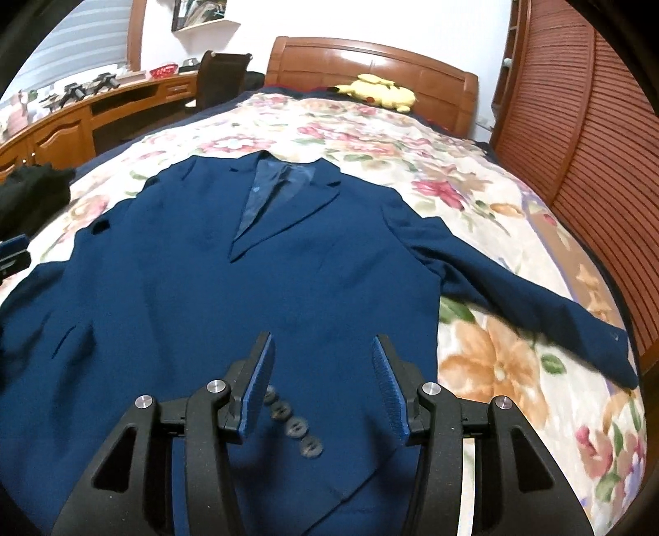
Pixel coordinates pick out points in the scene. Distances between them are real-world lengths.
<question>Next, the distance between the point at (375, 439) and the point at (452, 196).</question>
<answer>506 millimeters</answer>
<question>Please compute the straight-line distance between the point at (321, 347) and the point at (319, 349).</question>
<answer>2 millimeters</answer>
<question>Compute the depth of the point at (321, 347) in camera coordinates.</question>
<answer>192 millimeters</answer>
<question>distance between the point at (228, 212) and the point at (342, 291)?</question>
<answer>199 millimeters</answer>
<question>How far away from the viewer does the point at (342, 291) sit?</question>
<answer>241 millimeters</answer>
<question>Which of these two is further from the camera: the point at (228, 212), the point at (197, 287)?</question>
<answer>the point at (228, 212)</answer>
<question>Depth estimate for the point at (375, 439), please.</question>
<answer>137 millimeters</answer>
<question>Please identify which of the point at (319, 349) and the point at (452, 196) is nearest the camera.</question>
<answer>the point at (319, 349)</answer>
